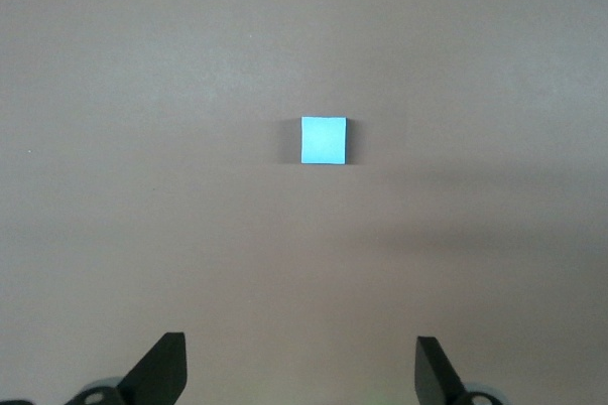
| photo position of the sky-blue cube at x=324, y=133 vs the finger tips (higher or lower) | higher |
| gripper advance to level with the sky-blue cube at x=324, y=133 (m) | 0.367 |
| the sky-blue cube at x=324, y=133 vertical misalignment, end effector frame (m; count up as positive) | 0.133 |
